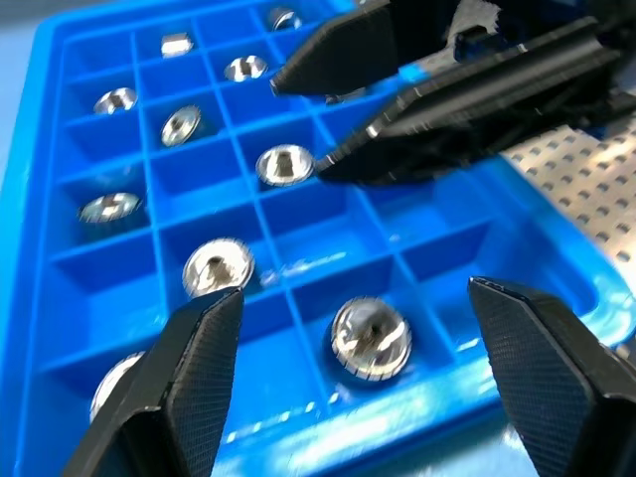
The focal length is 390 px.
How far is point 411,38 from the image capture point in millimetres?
142

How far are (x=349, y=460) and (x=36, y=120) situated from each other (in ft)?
0.74

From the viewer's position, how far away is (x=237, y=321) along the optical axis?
9.7 centimetres

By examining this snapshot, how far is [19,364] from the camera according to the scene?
0.14 metres

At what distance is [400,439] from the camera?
0.382ft

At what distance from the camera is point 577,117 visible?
103 mm

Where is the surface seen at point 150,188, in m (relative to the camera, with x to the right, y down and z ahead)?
(-0.088, -0.028, 0.204)

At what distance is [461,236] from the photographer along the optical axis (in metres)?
0.18

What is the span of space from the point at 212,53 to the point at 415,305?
0.696 feet

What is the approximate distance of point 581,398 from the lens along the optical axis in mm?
62

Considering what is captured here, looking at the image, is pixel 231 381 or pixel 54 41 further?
pixel 54 41

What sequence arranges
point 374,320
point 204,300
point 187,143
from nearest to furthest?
1. point 204,300
2. point 374,320
3. point 187,143

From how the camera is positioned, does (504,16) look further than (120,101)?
No

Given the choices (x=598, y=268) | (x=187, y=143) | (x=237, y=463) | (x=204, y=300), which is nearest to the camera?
(x=204, y=300)

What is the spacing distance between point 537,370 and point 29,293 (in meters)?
0.17

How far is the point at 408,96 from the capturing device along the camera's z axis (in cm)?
9.4

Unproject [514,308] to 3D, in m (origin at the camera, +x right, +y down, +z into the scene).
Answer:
(0.041, 0.014, 0.082)

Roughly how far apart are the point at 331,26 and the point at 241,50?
0.15 m

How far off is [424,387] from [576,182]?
0.22 metres

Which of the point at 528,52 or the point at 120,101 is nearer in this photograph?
the point at 528,52

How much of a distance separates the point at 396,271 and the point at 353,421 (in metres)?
0.08

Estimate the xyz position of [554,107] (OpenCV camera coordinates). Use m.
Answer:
(0.060, -0.034, 0.100)

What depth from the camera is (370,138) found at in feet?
0.32
